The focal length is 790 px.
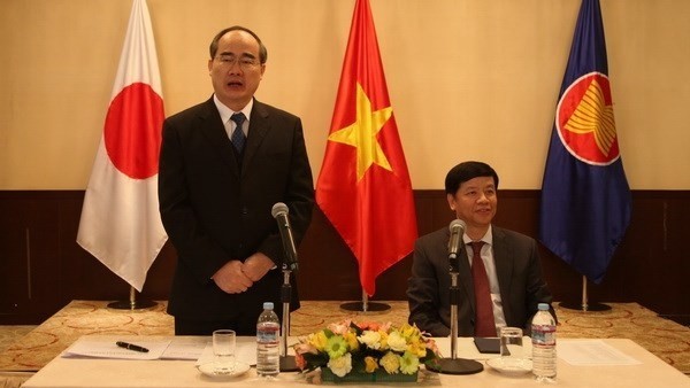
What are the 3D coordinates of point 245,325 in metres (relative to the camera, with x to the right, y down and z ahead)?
(-0.37, 0.49, 2.96)

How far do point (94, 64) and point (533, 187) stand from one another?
3.57 metres

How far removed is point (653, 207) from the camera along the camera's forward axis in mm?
6203

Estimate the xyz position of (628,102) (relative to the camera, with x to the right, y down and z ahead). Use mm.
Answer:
(2226, -718, 6195)

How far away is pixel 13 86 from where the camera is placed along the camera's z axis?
6.16 metres

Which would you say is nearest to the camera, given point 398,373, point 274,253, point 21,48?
point 398,373

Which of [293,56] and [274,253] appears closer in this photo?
[274,253]

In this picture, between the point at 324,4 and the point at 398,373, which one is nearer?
the point at 398,373

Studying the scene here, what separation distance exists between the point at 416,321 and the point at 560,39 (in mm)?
3754

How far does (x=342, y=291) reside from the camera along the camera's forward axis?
6.21 m

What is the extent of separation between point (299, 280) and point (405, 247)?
92 cm

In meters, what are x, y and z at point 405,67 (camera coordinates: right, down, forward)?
(0.47, -1.00, 6.18)

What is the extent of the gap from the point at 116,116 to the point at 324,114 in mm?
1577

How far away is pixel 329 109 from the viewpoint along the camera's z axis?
6.19 m

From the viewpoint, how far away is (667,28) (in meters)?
6.18

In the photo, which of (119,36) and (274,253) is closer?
(274,253)

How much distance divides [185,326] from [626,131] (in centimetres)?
439

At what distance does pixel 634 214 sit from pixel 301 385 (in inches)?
183

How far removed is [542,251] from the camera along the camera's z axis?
6.19 meters

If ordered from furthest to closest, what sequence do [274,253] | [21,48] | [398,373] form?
1. [21,48]
2. [274,253]
3. [398,373]

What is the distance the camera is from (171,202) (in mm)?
2994

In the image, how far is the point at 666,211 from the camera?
6199 millimetres

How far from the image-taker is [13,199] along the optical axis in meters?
6.15
